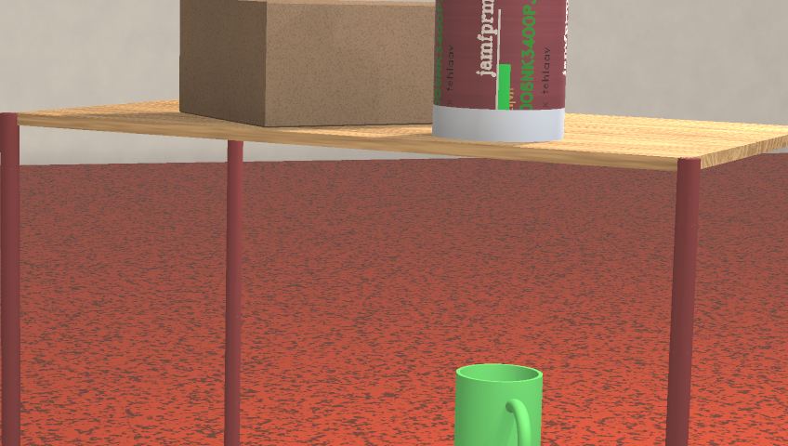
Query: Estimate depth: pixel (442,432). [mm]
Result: 1583 millimetres
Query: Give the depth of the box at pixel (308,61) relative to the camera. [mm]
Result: 912 millimetres
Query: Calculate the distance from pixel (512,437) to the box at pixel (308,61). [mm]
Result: 525 millimetres
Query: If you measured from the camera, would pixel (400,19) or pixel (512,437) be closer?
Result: pixel (400,19)
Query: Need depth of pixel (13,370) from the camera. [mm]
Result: 977 millimetres
